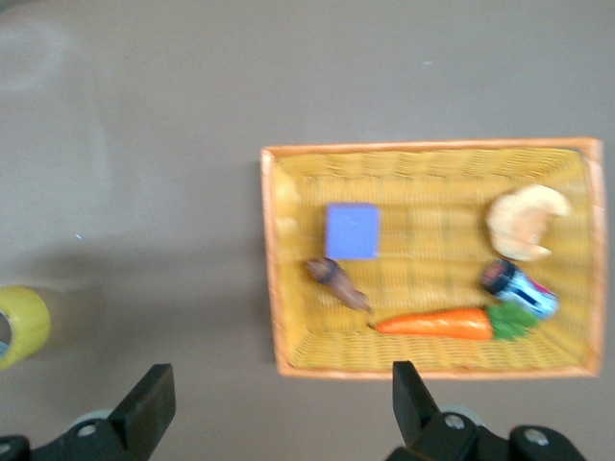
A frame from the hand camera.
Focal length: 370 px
<question>Where do I need to move, side to side and up and down, to be pointing at the basket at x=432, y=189 in cm?</question>
<answer>17.5 cm to the right; 7.7 cm up.</answer>
<question>Along the approach direction, how far is the basket past the fingertips in cm?</question>
<answer>Around 33.1 cm.</answer>
